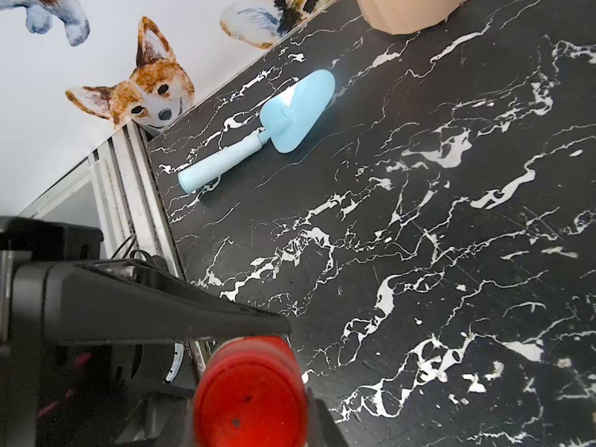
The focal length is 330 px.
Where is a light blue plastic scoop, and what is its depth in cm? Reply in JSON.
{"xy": [291, 110], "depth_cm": 36.1}
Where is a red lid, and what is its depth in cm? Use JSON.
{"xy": [249, 394], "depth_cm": 9.1}
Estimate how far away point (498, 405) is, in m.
0.237
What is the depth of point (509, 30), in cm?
30.5
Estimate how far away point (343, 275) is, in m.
0.307
